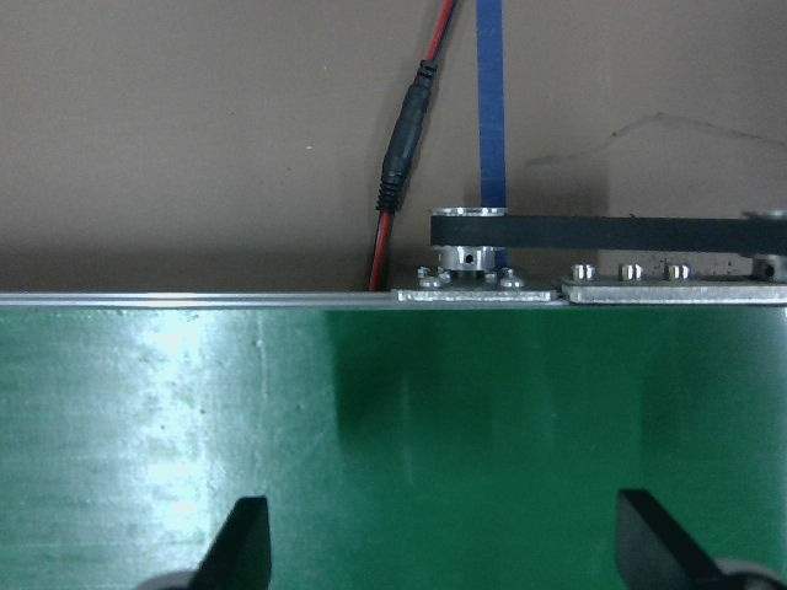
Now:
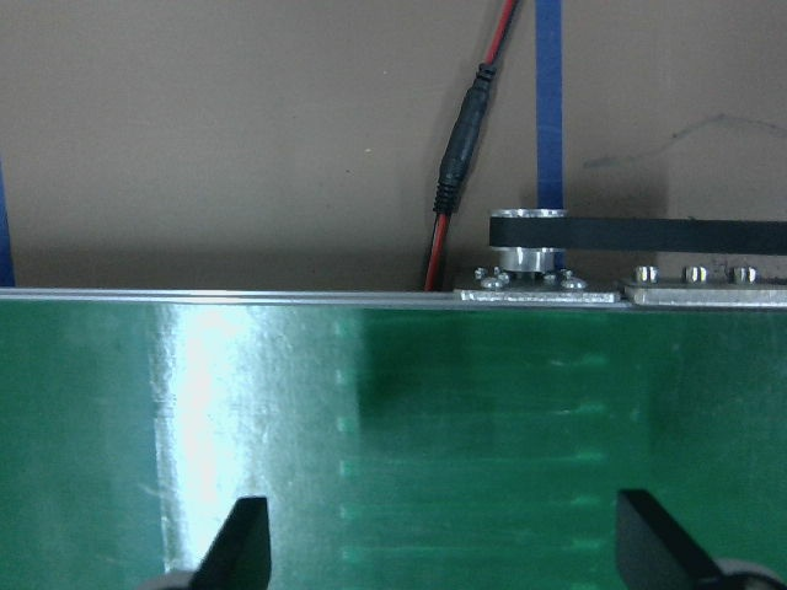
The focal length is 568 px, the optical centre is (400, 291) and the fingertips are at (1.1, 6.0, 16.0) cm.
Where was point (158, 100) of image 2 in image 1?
[88, 94]
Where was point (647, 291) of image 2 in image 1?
[582, 289]
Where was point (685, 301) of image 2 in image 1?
[619, 299]
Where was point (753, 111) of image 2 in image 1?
[689, 110]
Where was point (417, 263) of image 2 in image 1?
[360, 263]
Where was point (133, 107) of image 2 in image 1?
[62, 102]
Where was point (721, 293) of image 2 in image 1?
[654, 290]
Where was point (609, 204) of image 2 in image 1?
[551, 203]
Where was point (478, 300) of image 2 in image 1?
[416, 300]
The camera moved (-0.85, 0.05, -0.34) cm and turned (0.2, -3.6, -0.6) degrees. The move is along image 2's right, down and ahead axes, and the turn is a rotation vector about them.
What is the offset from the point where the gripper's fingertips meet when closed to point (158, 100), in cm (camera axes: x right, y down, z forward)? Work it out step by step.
Match in image 1: (88, 94)
Lens distortion: small
Without the rotation = (88, 94) rotated by (-0.2, 3.6, 0.6) degrees = (135, 99)
Disparity in x = 135 − 158 = -23 px
Pixels from centre = 135 − 400 = -265 px
Depth = (focal length × move right − pixels from centre × move ahead) ÷ disparity = (568 × (-0.85) − (-265) × (-0.34)) ÷ (-23) = (-482.8 − 90.1) ÷ (-23) = -572.9 ÷ (-23) = 24.9 cm
Right of the camera = (x − centre x) × depth ÷ focal length = (158 − 400) × 24.9 ÷ 568 = -10.6 cm
Down from the camera = (y − centre y) × depth ÷ focal length = (100 − 291) × 24.9 ÷ 568 = -8.4 cm
From the fingertips = (right, down, depth) − fingertips = (-10.6, -8.4, 24.9) − (1.1, 6.0, 16.0) = (-11.7, -14.4, 8.9) cm
Between the fingers? no
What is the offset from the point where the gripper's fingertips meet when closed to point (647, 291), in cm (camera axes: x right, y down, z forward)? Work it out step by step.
Match in image 1: (582, 289)
Lens distortion: small
Without the rotation = (582, 289) rotated by (-0.2, 3.6, 0.6) degrees = (622, 293)
Disparity in x = 622 − 647 = -25 px
Pixels from centre = 622 − 400 = 222 px
Depth = (focal length × move right − pixels from centre × move ahead) ÷ disparity = (568 × (-0.85) − 222 × (-0.34)) ÷ (-25) = (-482.8 − (-75.48)) ÷ (-25) = -407.32 ÷ (-25) = 16.3 cm
Right of the camera = (x − centre x) × depth ÷ focal length = (647 − 400) × 16.3 ÷ 568 = 7.1 cm
Down from the camera = (y − centre y) × depth ÷ focal length = (291 − 291) × 16.3 ÷ 568 = 0.0 cm
From the fingertips = (right, down, depth) − fingertips = (7.1, 0.0, 16.3) − (1.1, 6.0, 16.0) = (6.0, -6.0, 0.3) cm
Between the fingers? no
